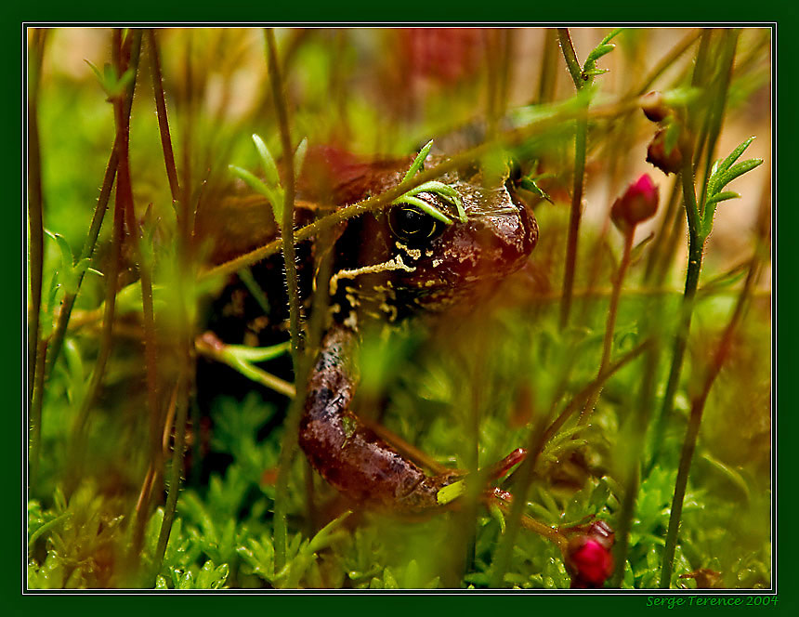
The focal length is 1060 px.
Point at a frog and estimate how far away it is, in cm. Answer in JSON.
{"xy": [395, 295], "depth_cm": 11.7}
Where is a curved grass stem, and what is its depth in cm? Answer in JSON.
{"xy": [294, 303], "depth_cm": 9.3}
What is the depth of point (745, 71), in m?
0.12
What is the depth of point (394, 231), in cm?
11.0
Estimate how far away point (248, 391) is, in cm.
13.6
